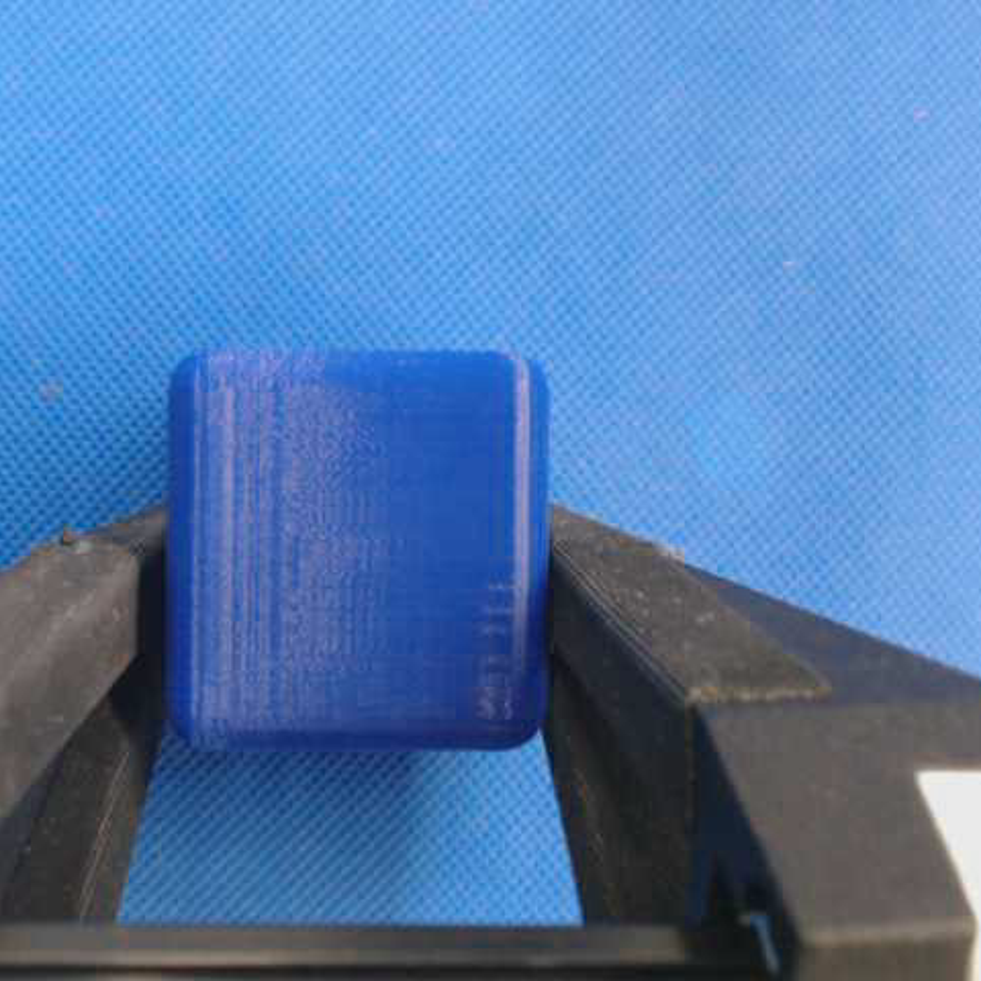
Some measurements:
Q1. Estimate the distance between the camera and the blue block. [inches]
A1. About 5.1 in

Q2. Width of the blue block please. [inches]
A2. About 1.5 in

